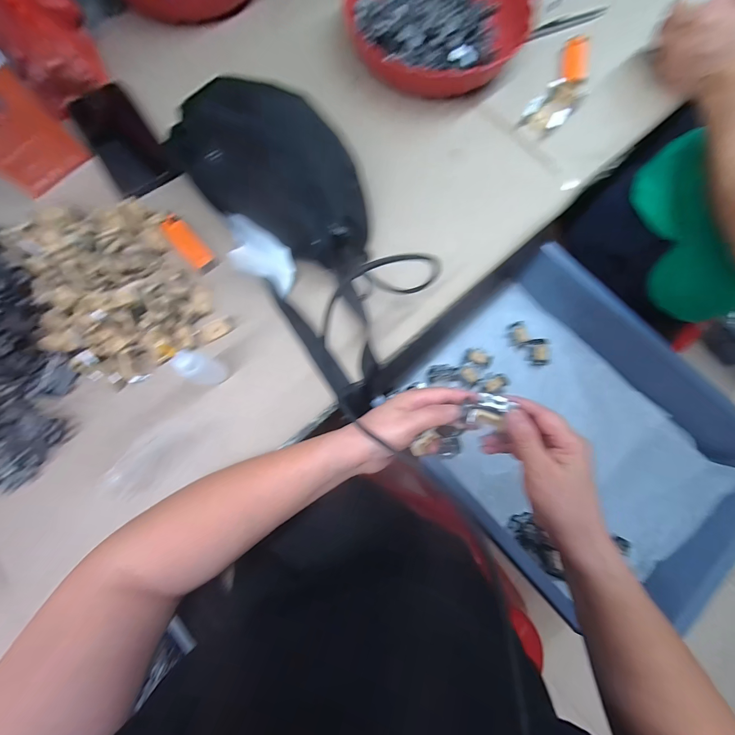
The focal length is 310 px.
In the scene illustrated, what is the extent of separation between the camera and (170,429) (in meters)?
0.328

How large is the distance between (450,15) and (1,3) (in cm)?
51.1

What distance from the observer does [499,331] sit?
62.6cm

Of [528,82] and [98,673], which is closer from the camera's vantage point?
[98,673]

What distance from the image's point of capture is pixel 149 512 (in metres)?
0.270

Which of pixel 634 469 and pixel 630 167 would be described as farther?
pixel 634 469

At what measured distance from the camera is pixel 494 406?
287 mm

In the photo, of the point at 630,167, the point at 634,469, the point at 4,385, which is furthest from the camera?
the point at 634,469

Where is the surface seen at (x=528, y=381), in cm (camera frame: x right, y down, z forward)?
(30.9, 2.6, 60.6)

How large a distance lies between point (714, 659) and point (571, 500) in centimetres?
160.2

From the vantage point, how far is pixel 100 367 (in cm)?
33.4

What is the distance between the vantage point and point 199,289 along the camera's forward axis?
35.5 cm

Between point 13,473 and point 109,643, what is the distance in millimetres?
224

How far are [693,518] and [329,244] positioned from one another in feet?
2.300

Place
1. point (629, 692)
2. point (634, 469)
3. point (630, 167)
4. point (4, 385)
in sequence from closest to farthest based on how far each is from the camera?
1. point (629, 692)
2. point (4, 385)
3. point (630, 167)
4. point (634, 469)

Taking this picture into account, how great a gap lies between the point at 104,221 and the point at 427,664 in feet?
2.187

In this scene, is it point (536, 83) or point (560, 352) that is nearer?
point (536, 83)

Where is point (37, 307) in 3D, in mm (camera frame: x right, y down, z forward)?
(-361, -65, 344)

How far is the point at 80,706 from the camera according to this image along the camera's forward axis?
181 millimetres

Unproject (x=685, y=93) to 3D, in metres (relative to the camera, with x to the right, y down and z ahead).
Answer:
(0.430, -0.371, 0.426)

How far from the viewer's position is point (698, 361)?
113.6cm

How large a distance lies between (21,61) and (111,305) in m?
0.307

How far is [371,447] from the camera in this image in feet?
0.945
